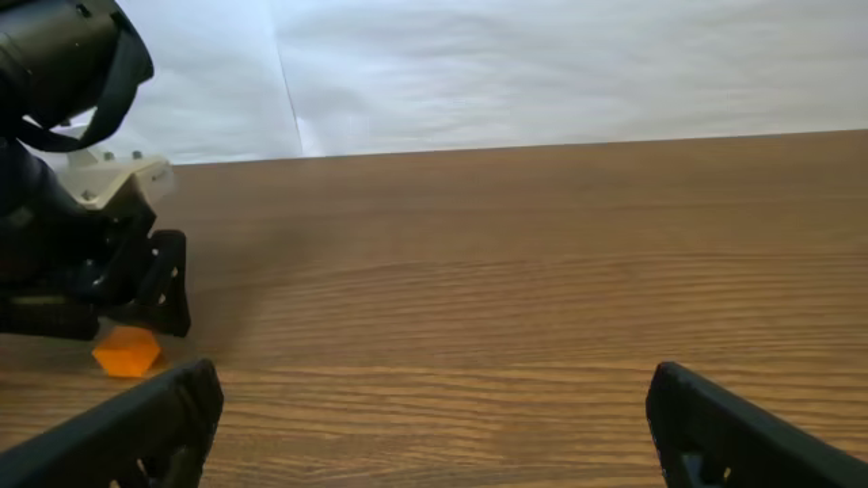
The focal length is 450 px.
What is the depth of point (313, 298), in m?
0.389
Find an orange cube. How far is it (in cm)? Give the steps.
Location: (128, 350)
Edge pixels: (108, 333), (147, 369)
Size in the image = √((147 − 108)² + (369 − 333)²) = 53 px
True size ≈ 3.8 cm
Distance = focal length × true size / size in the image = 450 × 3.8 / 53 = 32.3 cm
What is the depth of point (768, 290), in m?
0.355
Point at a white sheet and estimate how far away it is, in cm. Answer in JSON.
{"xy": [444, 73], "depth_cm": 57.4}
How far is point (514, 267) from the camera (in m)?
0.404
